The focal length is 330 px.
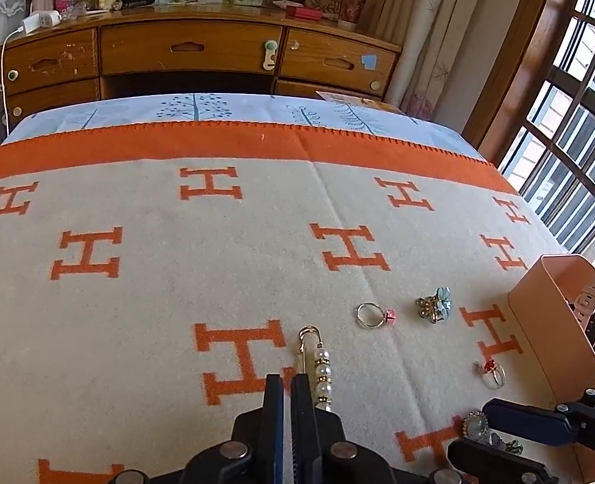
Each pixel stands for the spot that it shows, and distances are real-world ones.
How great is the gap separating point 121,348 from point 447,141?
0.493 meters

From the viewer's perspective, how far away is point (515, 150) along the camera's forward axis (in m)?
0.787

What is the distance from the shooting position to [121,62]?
2.370 ft

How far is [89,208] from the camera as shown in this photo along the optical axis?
0.673 ft

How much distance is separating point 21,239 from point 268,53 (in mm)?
822

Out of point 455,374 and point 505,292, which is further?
point 505,292

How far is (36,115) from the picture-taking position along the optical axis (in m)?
0.314

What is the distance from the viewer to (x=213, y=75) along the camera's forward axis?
834mm

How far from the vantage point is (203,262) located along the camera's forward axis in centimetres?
19.1

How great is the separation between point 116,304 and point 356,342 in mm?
133

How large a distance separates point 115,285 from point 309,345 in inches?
4.43

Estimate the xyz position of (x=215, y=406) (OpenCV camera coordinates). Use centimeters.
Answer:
(-3.7, 7.3, 13.2)

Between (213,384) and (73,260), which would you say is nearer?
(213,384)

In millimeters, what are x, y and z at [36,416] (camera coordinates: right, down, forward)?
(-123, 75, 103)

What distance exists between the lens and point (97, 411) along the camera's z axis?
0.378ft

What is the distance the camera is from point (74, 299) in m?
0.153

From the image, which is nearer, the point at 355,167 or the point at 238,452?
the point at 238,452
